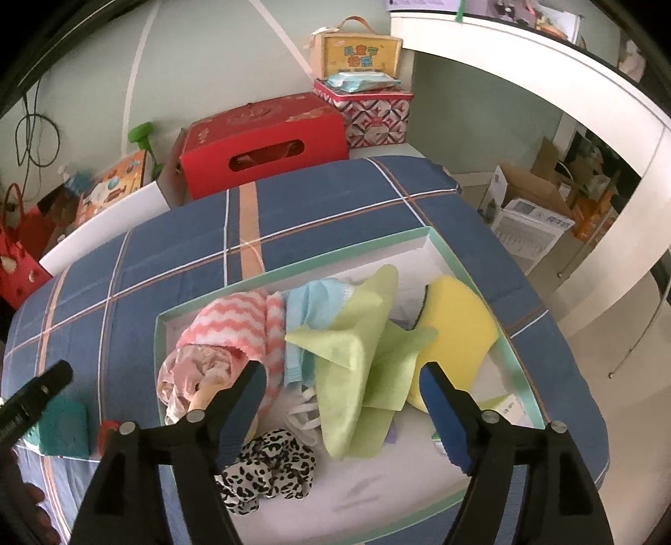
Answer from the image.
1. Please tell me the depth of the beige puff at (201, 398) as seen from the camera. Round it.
14 cm.
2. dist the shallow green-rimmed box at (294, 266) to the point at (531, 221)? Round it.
54 cm.
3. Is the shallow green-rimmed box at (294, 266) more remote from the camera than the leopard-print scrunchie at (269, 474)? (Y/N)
Y.
